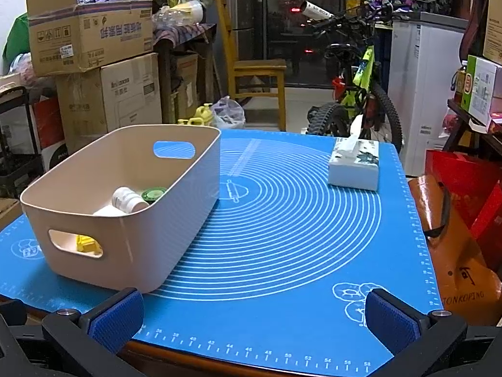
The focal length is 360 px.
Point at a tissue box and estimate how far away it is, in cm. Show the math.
Position in the image: (354, 158)
Edge pixels: (329, 159), (378, 166)
Size in the image = sqrt((378 - 329)^2 + (166 - 159)^2) = 49 px
Physical size ≈ 8.8 cm
Distance from the camera = focal length * physical size / size in the image = 360 * 8.8 / 49 = 64.7 cm
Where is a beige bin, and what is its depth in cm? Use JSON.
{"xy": [142, 245], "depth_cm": 36.6}
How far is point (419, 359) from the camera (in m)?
0.067
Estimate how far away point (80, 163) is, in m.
0.507
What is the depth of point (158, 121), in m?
1.556
